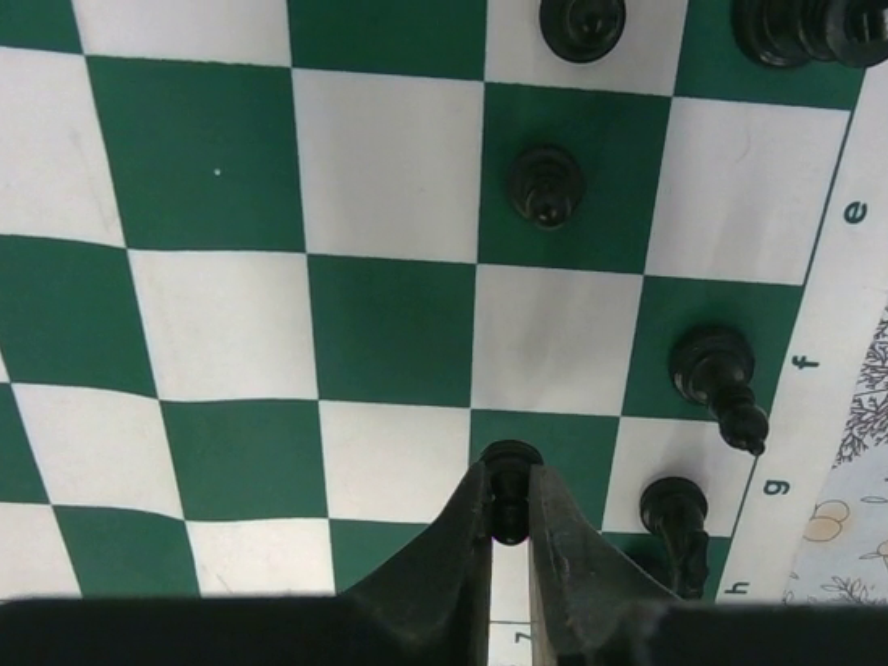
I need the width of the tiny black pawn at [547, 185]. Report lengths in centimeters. 1.5
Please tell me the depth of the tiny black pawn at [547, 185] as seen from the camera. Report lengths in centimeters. 13.4
